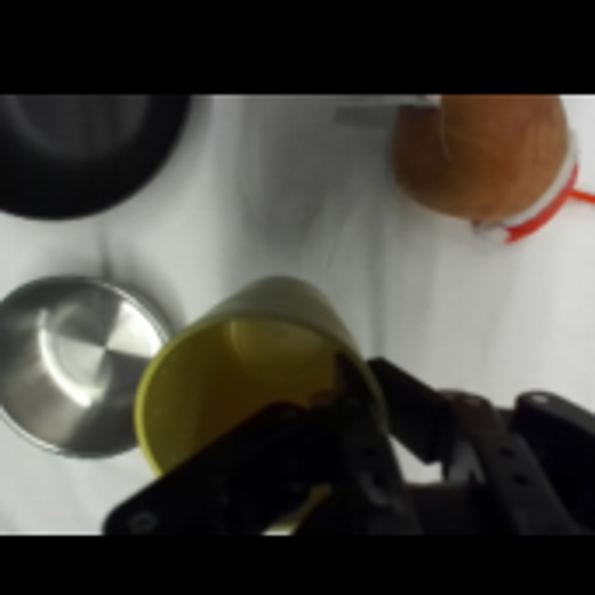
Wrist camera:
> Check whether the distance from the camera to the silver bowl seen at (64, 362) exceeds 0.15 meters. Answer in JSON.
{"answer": true}
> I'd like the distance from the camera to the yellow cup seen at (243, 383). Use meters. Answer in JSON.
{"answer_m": 0.205}
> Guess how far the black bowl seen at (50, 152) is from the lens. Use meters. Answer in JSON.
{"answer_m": 0.300}
